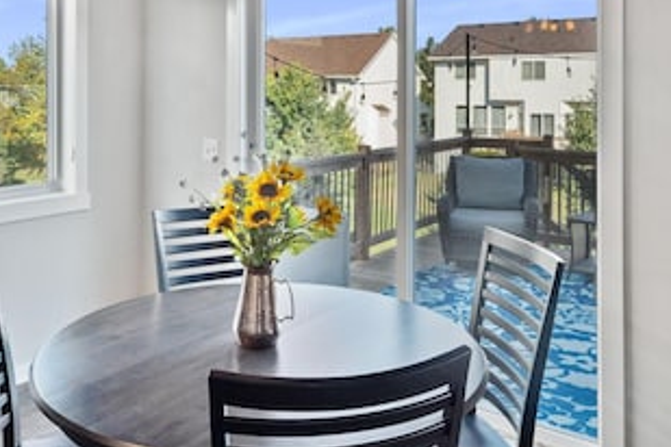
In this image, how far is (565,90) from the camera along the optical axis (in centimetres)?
288

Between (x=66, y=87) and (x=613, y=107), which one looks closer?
(x=613, y=107)

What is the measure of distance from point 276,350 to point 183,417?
0.43m

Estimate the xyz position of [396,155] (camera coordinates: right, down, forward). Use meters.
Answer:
(0.27, -0.31, 3.30)

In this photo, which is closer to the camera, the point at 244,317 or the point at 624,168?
the point at 244,317

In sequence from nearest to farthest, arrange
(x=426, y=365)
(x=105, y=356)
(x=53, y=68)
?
(x=426, y=365) → (x=105, y=356) → (x=53, y=68)

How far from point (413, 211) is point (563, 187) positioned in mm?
666

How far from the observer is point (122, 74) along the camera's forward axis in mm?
3961

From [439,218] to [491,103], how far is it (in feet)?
1.83

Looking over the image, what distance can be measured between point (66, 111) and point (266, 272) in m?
2.31

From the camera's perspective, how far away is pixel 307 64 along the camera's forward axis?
357cm

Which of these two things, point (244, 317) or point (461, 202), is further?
point (461, 202)

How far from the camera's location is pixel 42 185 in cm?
381

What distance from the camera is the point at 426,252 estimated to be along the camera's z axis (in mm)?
3331

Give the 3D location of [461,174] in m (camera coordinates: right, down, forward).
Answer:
(0.54, -0.22, 3.19)

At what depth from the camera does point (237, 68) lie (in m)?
3.72

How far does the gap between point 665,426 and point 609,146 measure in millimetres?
979

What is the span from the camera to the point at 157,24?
3974mm

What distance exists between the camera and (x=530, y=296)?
2184 millimetres

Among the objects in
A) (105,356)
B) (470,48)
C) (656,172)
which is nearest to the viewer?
(105,356)

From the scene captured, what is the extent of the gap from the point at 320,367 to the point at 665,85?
5.14 feet

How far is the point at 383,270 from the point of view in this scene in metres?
3.45

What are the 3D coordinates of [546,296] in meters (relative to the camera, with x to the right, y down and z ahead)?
(0.57, 0.19, 2.06)
